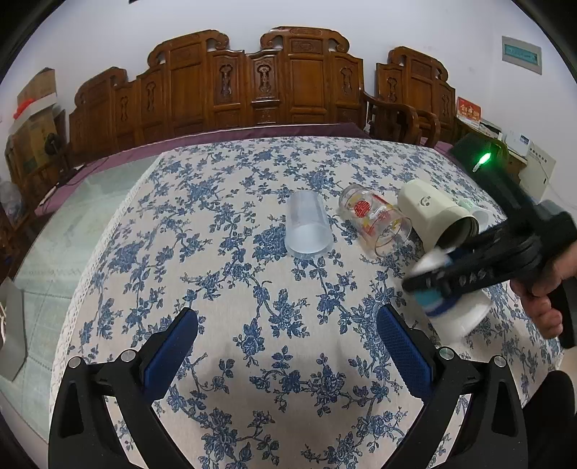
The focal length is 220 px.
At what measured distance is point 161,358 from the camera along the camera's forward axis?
0.069m

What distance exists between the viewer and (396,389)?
0.163 meters

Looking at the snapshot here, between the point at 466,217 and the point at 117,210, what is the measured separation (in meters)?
0.616

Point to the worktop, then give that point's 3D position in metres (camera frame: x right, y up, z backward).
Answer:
(230, 274), at (-0.070, -0.036, -0.264)

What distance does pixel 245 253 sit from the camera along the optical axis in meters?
0.289

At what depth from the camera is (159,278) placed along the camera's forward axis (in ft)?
0.831

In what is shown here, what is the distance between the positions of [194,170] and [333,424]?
53.6cm

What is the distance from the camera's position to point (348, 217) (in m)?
0.314

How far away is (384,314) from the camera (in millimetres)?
104

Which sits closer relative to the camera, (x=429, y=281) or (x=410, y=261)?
(x=429, y=281)

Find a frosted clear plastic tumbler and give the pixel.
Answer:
(307, 225)

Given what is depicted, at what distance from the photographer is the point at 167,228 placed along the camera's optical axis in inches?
12.78

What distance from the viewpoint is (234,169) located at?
466 millimetres

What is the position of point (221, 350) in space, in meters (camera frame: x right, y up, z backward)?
(-0.066, -0.104, -0.195)

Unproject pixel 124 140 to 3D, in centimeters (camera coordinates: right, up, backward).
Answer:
(-107.6, 68.6, -103.9)

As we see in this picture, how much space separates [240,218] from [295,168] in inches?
7.80

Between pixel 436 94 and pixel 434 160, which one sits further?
pixel 436 94

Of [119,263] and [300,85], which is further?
[300,85]

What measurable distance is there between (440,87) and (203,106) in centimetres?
162.2
